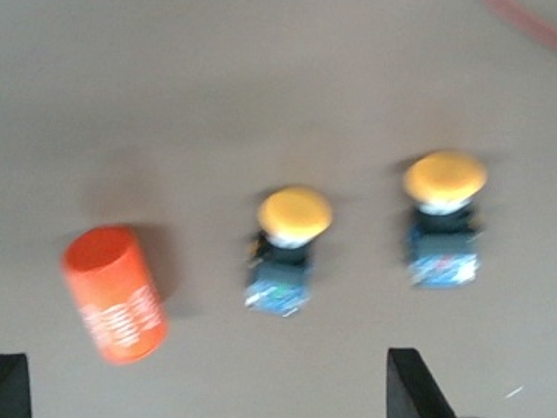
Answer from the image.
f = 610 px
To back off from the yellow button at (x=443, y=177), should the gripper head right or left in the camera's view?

left

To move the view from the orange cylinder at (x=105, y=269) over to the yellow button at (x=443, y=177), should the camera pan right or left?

right

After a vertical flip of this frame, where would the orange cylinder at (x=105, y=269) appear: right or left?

left

